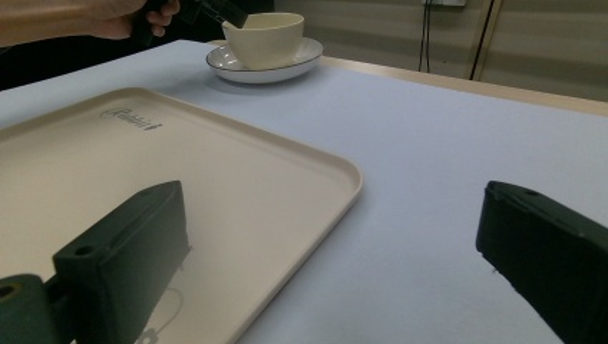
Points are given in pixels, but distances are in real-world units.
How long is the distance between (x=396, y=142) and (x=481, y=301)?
168 mm

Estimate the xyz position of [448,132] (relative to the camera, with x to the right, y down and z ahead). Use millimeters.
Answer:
(149, -41, 317)

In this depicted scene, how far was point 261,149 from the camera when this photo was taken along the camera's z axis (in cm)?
30.5

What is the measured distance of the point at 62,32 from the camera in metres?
0.364

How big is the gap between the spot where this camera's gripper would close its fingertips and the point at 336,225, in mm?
118

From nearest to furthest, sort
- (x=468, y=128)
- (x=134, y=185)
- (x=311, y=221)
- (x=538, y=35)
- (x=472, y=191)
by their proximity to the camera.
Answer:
(x=311, y=221) → (x=472, y=191) → (x=134, y=185) → (x=468, y=128) → (x=538, y=35)

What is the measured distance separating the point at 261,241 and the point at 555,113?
0.346 meters

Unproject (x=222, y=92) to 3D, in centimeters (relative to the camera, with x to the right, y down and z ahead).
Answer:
(-11.1, -11.2, 43.1)

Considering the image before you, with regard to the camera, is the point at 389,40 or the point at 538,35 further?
the point at 389,40

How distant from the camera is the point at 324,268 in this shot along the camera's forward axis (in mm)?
198

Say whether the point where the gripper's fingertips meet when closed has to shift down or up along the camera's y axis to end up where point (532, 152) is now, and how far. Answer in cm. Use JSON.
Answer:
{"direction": "up", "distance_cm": 2.7}

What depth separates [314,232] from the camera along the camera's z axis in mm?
219

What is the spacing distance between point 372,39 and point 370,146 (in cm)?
141.6

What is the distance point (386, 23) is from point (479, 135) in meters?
1.346

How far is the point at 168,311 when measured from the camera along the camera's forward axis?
0.178m

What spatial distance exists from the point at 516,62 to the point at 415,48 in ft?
1.362

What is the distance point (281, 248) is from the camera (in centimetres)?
20.9

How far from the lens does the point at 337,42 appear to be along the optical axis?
1.656 metres

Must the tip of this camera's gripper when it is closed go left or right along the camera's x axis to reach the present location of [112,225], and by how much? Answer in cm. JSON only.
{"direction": "left", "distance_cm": 5.0}

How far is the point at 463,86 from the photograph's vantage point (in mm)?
453

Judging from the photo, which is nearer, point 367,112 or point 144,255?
point 144,255

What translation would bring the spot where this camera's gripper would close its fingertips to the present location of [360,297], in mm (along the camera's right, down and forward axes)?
(25, 64, 69)

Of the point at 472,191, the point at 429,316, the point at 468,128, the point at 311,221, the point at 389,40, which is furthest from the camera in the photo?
the point at 389,40

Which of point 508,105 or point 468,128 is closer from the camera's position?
point 468,128

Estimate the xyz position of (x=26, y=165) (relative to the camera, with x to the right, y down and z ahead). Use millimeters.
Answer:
(-271, -7, 303)

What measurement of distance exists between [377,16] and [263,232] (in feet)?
4.988

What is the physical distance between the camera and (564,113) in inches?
13.23
